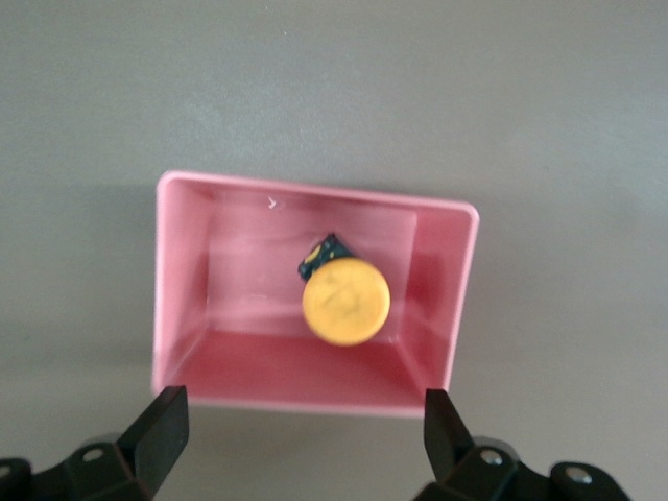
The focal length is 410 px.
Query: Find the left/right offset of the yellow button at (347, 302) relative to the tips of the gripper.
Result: The left/right gap between the gripper fingers and the yellow button at (347, 302) measures 15 mm to the right.
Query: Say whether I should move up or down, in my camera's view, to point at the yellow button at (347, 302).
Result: In the wrist camera image, pointing straight at the yellow button at (347, 302) requires the gripper to move up.
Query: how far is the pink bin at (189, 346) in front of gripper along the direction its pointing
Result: The axial distance from the jaws to the pink bin at (189, 346) is 64 mm.
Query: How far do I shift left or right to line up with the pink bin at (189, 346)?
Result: Lining my fingers up with the pink bin at (189, 346) takes a sideways move of 71 mm to the left.
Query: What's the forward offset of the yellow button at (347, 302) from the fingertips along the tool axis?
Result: Ignoring sideways offset, the yellow button at (347, 302) is ahead of the fingertips along the tool axis by 13 mm.
